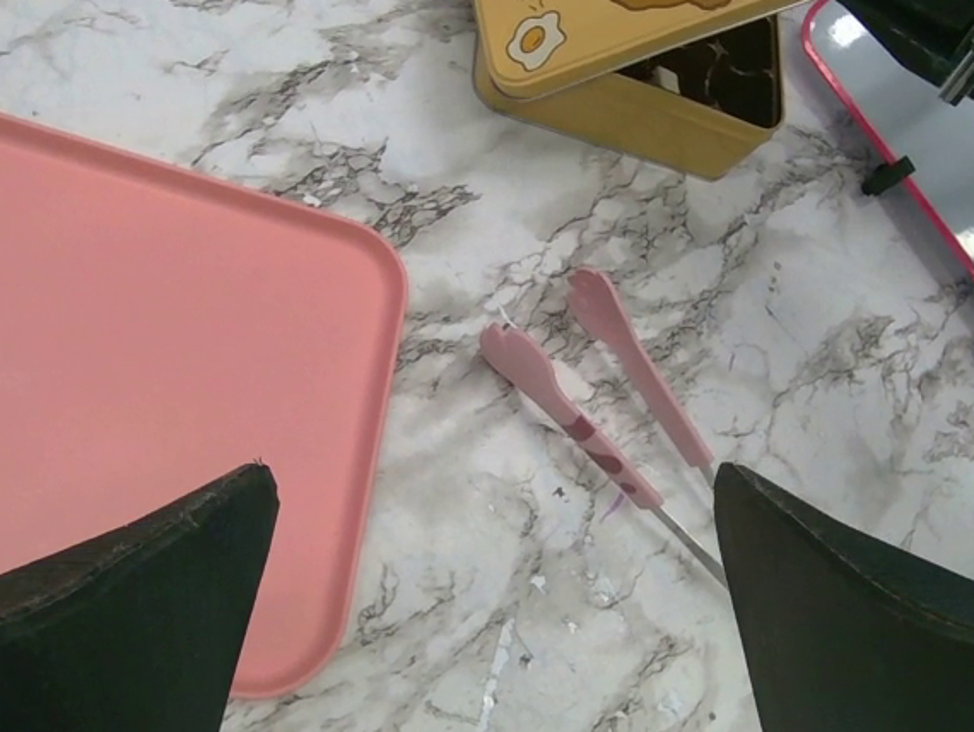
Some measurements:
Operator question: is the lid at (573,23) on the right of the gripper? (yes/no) yes
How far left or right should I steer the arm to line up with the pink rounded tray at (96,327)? Close to 178mm left.
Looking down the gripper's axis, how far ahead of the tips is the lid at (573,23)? About 285mm, forward only.
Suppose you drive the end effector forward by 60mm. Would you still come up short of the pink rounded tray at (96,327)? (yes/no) yes
